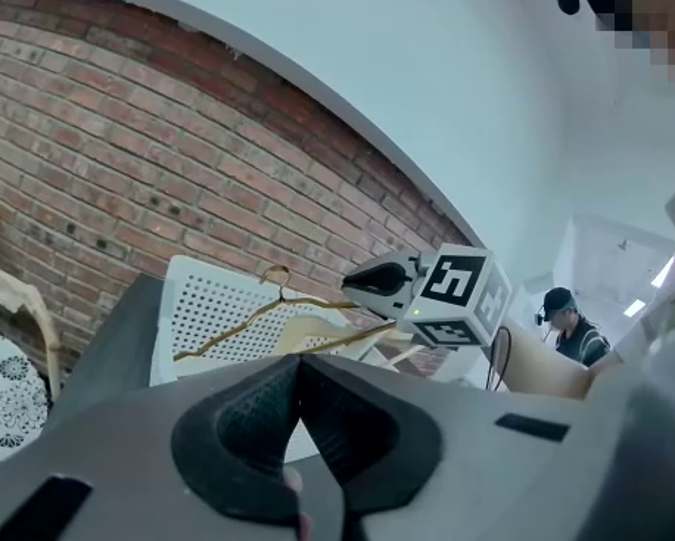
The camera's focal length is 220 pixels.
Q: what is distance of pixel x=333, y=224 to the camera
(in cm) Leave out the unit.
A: 74.0
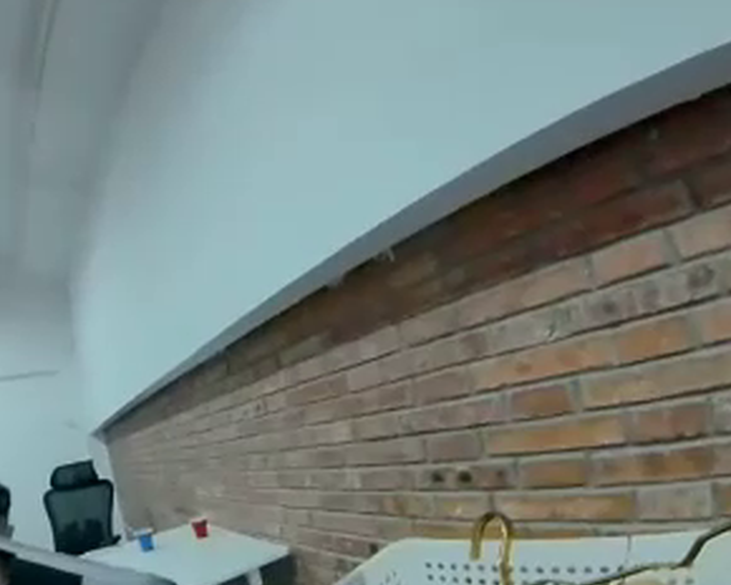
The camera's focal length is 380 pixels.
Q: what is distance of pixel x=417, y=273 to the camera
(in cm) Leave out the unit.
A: 77.8
